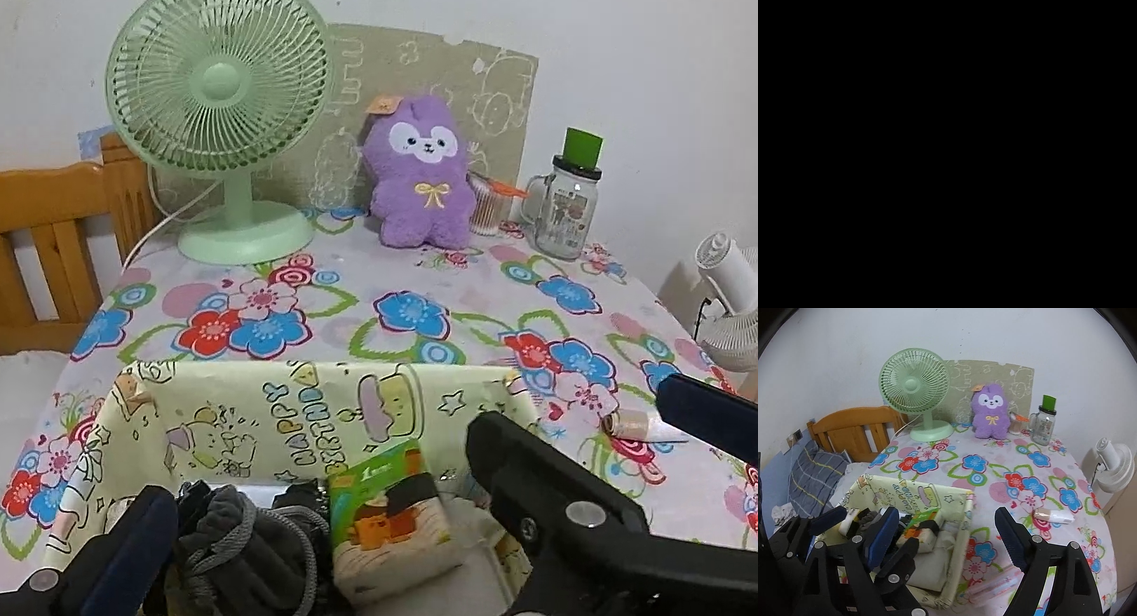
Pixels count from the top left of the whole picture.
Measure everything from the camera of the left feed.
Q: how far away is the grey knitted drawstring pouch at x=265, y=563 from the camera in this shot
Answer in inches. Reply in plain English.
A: Judging by eye, the grey knitted drawstring pouch at x=265, y=563 is 5.4in from the camera.
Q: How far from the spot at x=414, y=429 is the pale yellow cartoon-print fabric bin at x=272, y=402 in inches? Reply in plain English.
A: The pale yellow cartoon-print fabric bin at x=272, y=402 and the spot at x=414, y=429 are 2.9in apart.
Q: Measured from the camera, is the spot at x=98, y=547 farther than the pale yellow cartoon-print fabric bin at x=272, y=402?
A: no
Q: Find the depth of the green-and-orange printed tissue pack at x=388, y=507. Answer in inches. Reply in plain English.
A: The green-and-orange printed tissue pack at x=388, y=507 sits 6.8in from the camera.
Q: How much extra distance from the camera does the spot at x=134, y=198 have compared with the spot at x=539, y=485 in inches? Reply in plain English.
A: Measured from the camera, the spot at x=134, y=198 sits behind the spot at x=539, y=485 by 18.3in.
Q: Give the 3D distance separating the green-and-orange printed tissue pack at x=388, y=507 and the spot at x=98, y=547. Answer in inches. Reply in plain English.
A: The green-and-orange printed tissue pack at x=388, y=507 and the spot at x=98, y=547 are 5.1in apart.
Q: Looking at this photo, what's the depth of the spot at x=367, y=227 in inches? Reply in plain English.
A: From where the picture was taken, the spot at x=367, y=227 is about 23.7in away.
